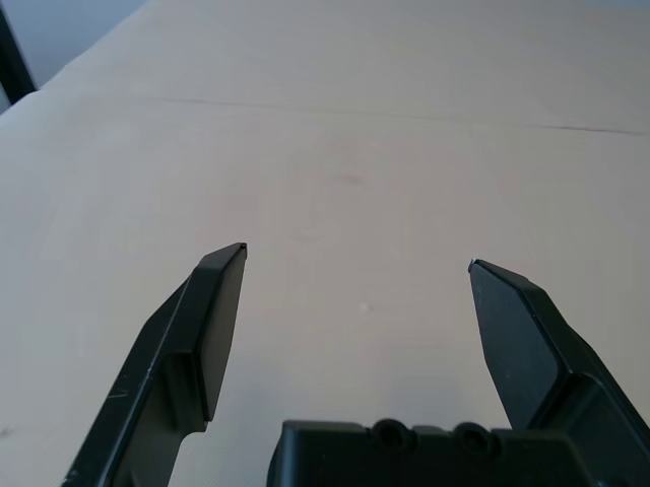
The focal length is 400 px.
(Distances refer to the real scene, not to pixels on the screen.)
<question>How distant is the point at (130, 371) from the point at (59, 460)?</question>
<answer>Around 12.9 cm.</answer>
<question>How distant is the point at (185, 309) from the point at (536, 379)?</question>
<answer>Around 7.7 cm.</answer>
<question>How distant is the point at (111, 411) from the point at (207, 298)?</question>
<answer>Around 3.0 cm.</answer>
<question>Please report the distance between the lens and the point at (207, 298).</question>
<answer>Around 8.8 cm.</answer>
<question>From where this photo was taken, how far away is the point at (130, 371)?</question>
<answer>Around 7.0 cm.</answer>
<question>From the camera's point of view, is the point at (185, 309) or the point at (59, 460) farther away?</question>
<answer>The point at (59, 460).</answer>
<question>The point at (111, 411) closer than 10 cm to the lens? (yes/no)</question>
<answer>Yes.</answer>
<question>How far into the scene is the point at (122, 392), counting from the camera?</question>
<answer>Around 6.7 cm.</answer>
